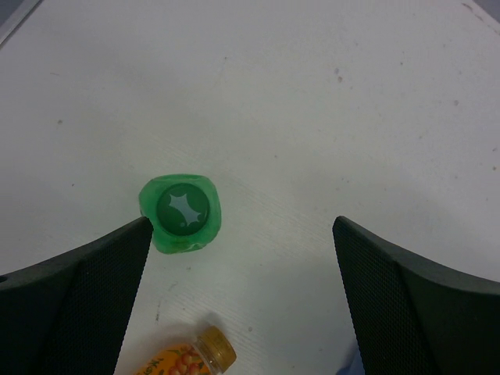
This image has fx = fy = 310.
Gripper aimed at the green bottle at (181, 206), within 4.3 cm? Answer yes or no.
Yes.
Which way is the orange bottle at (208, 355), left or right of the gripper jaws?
left
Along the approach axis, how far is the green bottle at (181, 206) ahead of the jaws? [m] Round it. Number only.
0.02
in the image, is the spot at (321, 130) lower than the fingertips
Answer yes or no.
No.
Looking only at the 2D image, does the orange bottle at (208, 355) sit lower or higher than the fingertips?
Lower.
